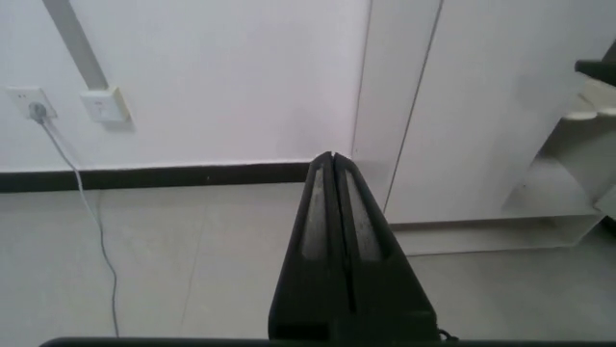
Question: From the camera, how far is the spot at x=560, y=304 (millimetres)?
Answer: 549 millimetres

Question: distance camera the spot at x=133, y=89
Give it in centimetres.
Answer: 55 centimetres

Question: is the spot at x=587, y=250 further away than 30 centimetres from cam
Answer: Yes

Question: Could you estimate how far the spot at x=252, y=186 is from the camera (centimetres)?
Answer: 70 centimetres

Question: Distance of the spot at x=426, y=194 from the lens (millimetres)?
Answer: 469 millimetres

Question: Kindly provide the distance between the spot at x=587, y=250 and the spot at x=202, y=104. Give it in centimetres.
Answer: 82 centimetres

